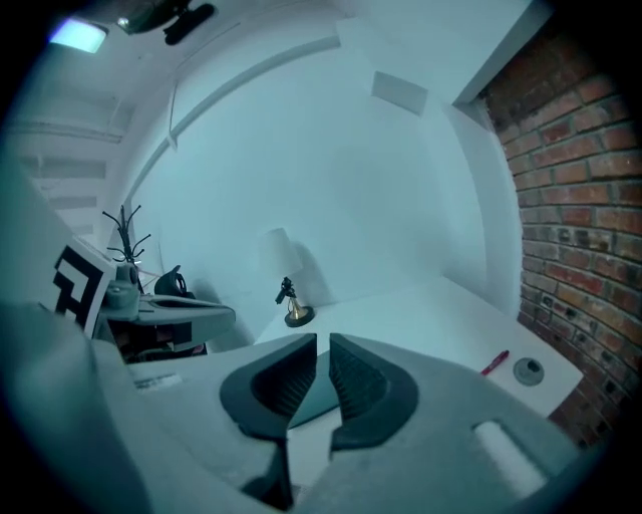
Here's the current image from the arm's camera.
Depth to pixel (273, 118), please. Answer in centimeters. Roughly is fine.
~59 cm
Now find how far pixel (302, 297) is from pixel (323, 201). Answer in centimeters. Roughly is fine.
~45 cm
Let me know the depth of pixel (242, 197). Answer in centimeters. Roughly is fine.
~68 cm
Estimate the distance between the camera and pixel (215, 274). Answer in centimeters. Roughly is fine.
~79 cm
